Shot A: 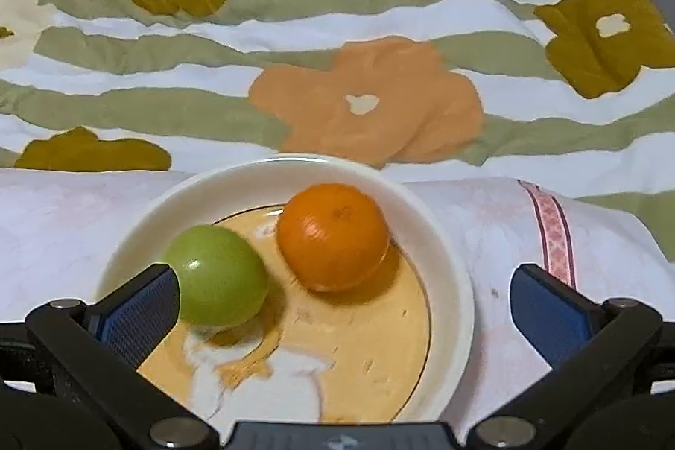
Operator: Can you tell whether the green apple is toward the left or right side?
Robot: left
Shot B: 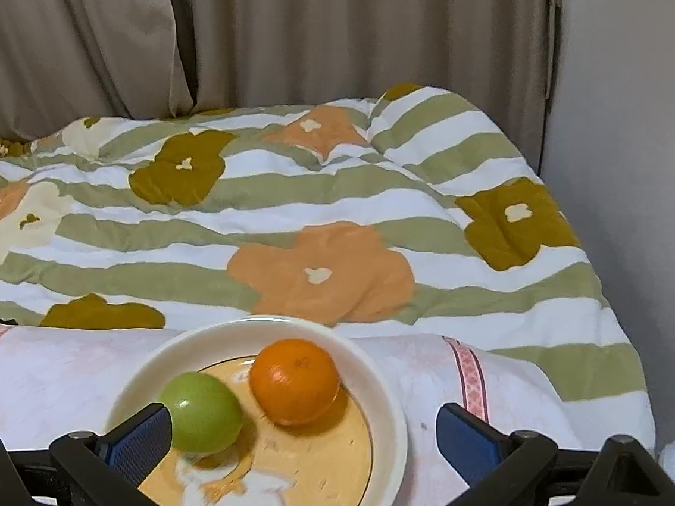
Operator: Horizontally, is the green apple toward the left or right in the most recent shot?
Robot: left
